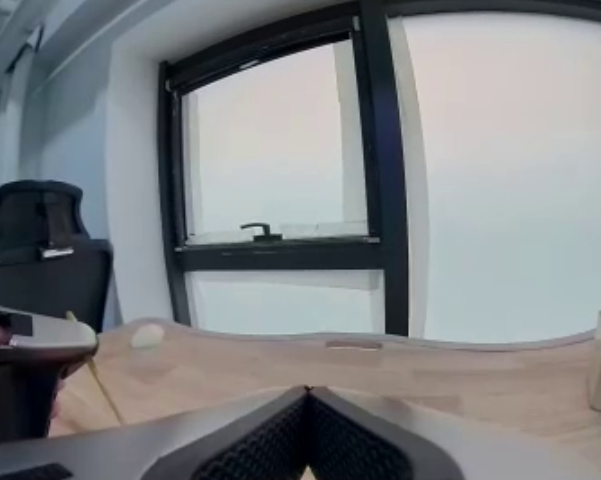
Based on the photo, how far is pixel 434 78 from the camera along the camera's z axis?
746mm

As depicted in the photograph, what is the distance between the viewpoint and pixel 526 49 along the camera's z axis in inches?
24.26

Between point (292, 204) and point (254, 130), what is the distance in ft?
1.057

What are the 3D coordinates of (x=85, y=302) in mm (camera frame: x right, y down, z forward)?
(-680, 193, 730)

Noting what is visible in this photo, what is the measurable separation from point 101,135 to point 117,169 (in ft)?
0.454

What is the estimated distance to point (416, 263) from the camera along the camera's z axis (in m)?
0.803

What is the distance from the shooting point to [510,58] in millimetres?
644

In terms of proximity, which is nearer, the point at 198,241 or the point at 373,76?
the point at 373,76

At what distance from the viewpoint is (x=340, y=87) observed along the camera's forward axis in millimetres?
854

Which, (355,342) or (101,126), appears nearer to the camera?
(355,342)

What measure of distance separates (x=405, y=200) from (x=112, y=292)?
0.993m

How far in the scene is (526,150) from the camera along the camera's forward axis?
660 mm

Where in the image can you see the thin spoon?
[108,396]

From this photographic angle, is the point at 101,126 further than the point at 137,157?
No

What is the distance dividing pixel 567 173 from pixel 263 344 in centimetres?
100.5

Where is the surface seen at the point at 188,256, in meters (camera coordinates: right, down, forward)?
(-0.461, 0.065, 1.076)

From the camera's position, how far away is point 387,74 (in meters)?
0.716

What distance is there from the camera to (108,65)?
810 millimetres
